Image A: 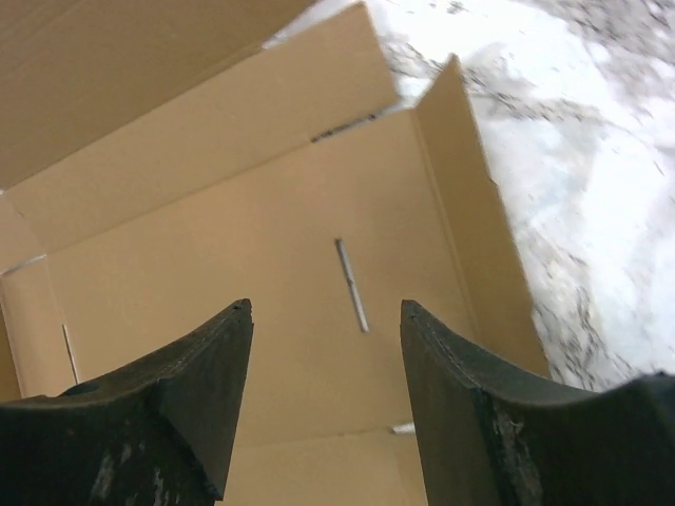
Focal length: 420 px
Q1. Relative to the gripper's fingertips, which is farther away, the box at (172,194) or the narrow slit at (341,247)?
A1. The box

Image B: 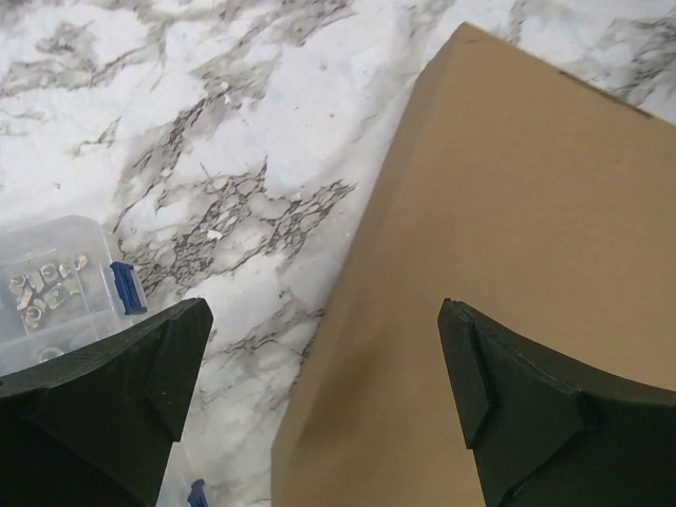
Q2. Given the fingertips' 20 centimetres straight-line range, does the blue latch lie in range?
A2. Yep

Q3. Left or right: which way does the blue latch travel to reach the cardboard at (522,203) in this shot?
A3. Right

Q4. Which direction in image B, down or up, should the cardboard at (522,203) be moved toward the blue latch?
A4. Down

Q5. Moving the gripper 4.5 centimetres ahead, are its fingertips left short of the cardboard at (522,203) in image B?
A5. Yep

